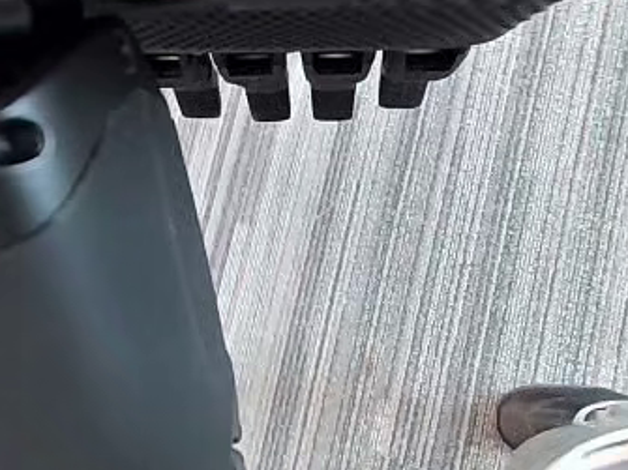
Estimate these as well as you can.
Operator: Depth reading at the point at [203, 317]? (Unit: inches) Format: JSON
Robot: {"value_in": 3.0}
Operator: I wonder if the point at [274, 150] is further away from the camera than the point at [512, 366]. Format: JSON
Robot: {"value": true}
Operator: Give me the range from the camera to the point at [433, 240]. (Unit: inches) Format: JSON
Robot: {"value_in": 23.6}
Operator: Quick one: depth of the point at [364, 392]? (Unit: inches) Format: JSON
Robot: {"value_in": 23.9}
